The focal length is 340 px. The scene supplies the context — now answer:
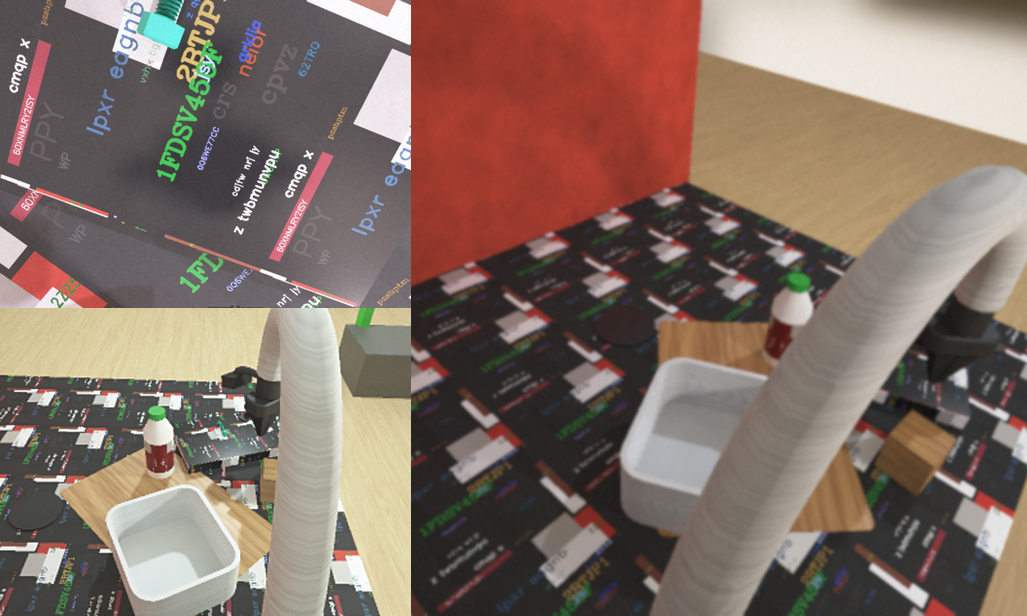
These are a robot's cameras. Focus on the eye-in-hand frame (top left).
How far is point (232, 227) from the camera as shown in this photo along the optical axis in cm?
13.6

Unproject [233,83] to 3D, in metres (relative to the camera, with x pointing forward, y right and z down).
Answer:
(0.122, 0.010, -0.025)

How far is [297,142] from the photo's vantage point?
0.127 meters

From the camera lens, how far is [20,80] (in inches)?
4.75

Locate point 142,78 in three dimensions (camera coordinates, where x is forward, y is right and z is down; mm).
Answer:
(121, -22, -27)

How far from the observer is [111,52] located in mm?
119

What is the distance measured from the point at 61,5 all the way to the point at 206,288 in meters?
0.138

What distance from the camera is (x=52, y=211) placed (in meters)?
0.158

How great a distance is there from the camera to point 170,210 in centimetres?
13.4

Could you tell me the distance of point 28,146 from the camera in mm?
127

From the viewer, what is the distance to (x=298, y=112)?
0.408 ft

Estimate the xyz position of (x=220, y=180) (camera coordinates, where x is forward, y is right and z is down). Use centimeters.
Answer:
(13.1, 0.6, 1.0)

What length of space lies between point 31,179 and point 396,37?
14.1 cm

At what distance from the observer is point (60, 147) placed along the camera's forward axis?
12.7 cm

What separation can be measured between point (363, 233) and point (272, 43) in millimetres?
81
